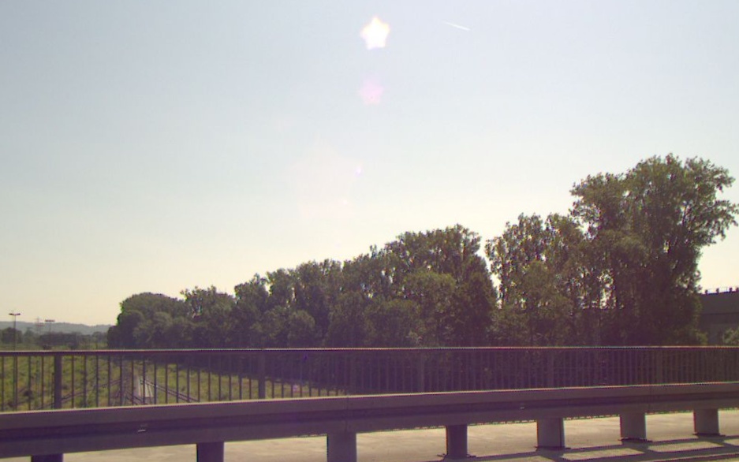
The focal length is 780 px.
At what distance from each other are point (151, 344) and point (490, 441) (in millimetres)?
3955

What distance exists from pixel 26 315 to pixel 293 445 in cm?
560

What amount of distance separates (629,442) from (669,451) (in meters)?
0.42

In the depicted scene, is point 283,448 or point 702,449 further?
point 702,449

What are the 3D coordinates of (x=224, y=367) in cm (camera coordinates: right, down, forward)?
(-180, 161, 936)

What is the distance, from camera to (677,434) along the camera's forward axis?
30.4ft

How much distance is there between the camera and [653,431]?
918cm

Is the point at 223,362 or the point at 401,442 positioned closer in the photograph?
the point at 401,442

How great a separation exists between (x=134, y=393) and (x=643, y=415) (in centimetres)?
973

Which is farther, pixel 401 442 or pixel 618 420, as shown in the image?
pixel 618 420

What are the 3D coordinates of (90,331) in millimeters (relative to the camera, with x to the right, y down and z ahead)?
(-993, 340, 2676)

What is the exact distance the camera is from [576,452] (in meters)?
7.84

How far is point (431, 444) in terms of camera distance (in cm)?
789

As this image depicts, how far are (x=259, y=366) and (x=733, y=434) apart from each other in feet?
18.9

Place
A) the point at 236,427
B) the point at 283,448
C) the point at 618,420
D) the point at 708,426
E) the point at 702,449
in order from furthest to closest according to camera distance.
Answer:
the point at 708,426
the point at 618,420
the point at 702,449
the point at 283,448
the point at 236,427

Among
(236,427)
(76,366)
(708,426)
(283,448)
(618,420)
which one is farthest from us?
(708,426)

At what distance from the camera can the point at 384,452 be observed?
740 centimetres

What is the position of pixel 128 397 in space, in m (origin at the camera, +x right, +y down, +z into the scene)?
(-0.85, 0.56, 2.65)

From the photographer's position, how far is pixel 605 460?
7.71 metres

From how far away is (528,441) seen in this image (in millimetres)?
8364

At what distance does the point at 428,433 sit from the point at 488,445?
115cm

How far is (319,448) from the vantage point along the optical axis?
7.67m

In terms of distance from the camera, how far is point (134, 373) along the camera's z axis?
8.72 feet
